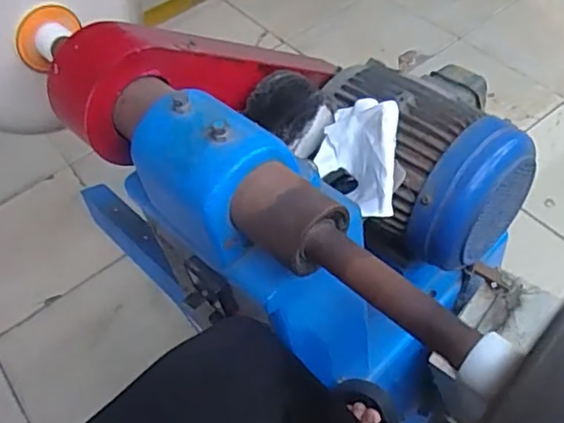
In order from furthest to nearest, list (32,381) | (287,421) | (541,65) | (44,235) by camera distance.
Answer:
1. (541,65)
2. (44,235)
3. (32,381)
4. (287,421)

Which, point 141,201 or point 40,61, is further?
point 40,61

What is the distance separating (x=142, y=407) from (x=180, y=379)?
37 millimetres

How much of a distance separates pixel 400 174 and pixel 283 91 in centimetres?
17.8

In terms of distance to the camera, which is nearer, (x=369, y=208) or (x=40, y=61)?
(x=369, y=208)

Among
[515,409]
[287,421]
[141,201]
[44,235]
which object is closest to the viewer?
[515,409]

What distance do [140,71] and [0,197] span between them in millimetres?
1271

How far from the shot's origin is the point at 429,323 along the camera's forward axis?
46.1 centimetres

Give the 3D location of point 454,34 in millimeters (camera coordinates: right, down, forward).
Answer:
(569, -583, 1989)

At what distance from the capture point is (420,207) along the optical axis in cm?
76.8

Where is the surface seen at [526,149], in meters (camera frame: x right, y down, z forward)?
(0.314, -0.080, 0.774)

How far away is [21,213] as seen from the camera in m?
1.71

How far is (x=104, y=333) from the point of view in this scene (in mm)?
1448

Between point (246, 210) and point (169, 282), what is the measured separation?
0.58m

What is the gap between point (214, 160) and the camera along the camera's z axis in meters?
0.54

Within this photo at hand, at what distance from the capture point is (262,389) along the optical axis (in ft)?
1.62

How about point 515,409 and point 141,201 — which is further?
point 141,201

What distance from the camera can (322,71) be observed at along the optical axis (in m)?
0.92

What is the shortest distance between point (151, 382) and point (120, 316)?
102.0 cm

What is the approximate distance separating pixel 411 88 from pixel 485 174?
6.62 inches

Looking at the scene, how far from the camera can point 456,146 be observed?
2.457ft

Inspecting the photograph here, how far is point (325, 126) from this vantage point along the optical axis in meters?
0.80

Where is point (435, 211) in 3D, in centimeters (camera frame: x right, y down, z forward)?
(19.3, 0.0, 75.8)
